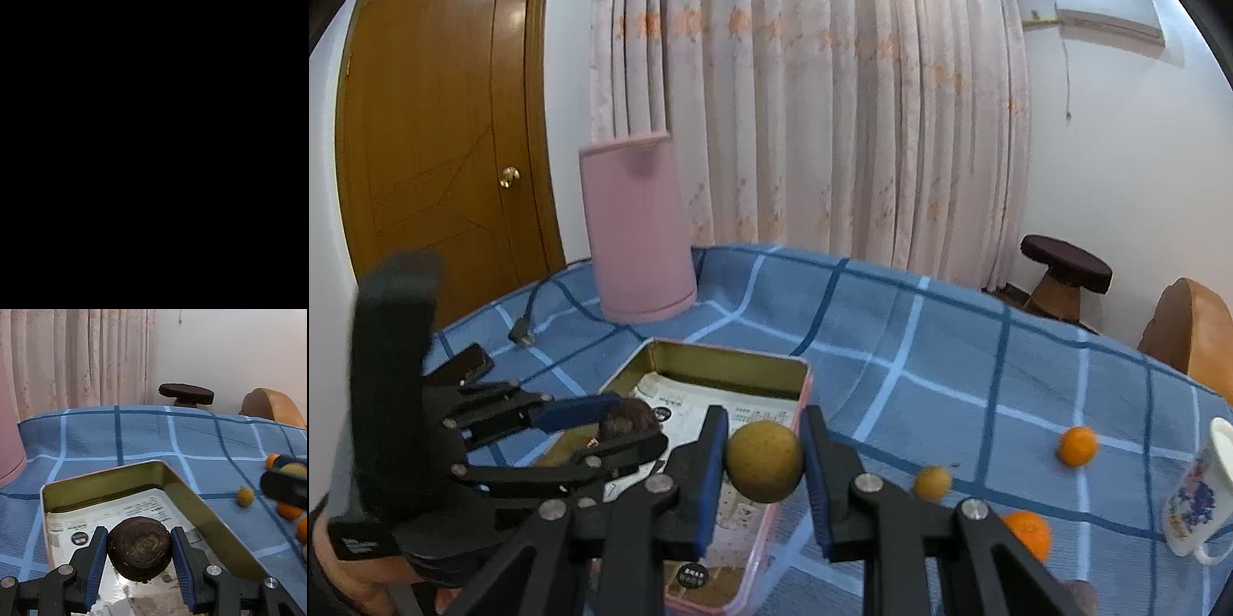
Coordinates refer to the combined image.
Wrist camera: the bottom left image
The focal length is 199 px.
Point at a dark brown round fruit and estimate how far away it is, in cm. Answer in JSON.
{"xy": [139, 554], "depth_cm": 10.3}
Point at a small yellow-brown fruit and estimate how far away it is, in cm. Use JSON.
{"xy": [244, 496], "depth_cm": 24.2}
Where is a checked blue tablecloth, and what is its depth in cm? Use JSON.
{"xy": [145, 439], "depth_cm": 36.2}
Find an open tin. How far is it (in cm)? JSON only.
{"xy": [203, 514], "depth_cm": 18.7}
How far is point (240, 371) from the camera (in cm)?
195.1
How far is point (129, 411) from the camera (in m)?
0.379
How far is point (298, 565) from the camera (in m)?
0.164
